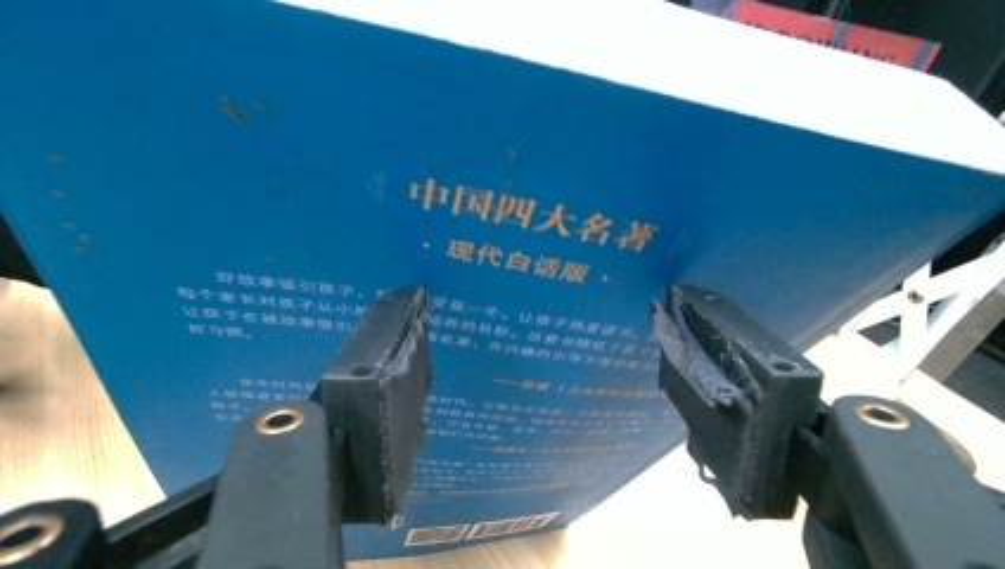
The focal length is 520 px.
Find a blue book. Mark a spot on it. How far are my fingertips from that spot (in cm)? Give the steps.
Where the fingertips would meet: at (541, 324), depth ≈ 11.2 cm
Blue book: at (278, 160), depth ≈ 8.8 cm
Forward = object depth - fingertip depth = 8.8 - 11.2 = -2.4 cm
Right of the fingertips ≈ -4.7 cm
Down from the fingertips ≈ -3.0 cm
Distance = √(forward² + right² + down²) = √((-2.4)² + (-4.7)² + (-3.0)²) = 6.1 cm
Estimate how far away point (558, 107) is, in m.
0.084
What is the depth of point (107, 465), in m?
0.254
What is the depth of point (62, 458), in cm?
25.3
